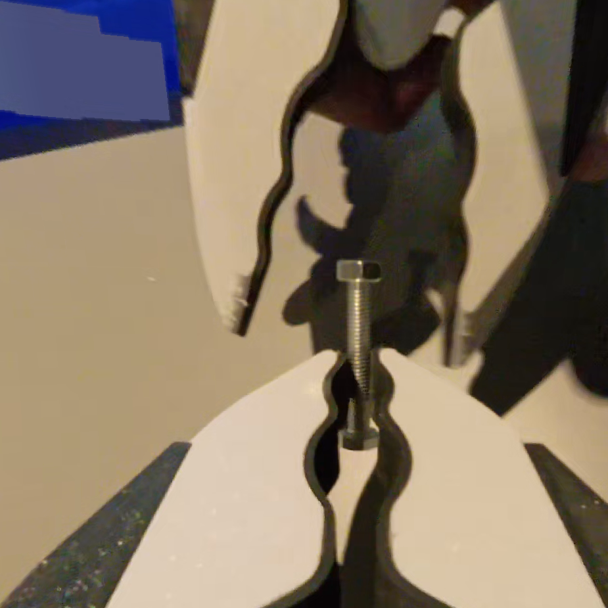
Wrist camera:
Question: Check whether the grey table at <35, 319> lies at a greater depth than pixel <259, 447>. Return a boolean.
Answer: true

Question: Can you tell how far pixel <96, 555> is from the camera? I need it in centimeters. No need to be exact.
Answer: 7 centimeters

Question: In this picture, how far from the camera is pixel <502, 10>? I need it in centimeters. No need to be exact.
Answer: 13 centimeters

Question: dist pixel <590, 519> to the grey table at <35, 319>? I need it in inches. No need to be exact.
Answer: 10 inches

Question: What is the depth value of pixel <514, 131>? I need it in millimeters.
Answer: 131 millimeters

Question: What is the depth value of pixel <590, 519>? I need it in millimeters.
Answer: 72 millimeters

